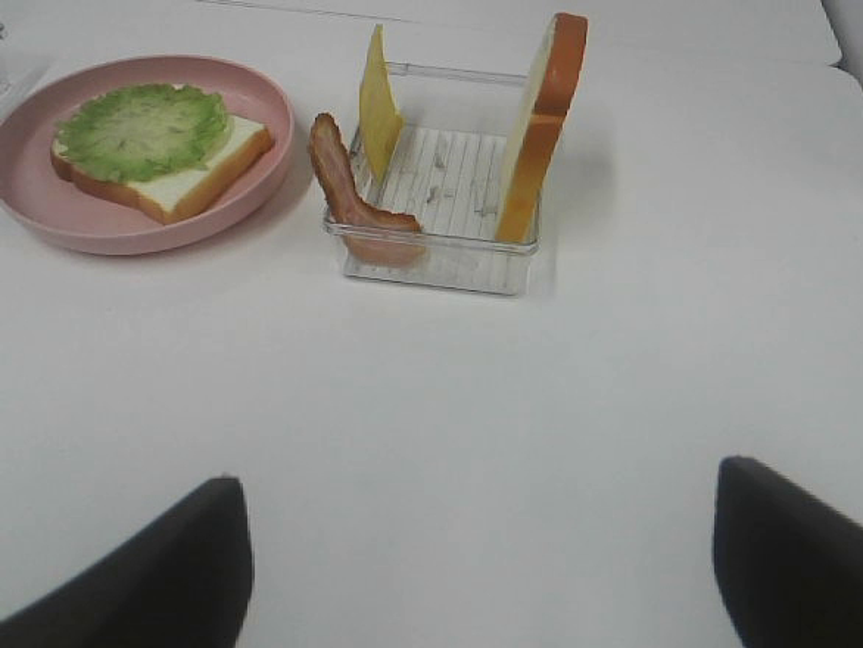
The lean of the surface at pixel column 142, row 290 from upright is 90°.
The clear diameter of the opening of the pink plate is 19.7 centimetres.
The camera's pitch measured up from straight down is 40°.
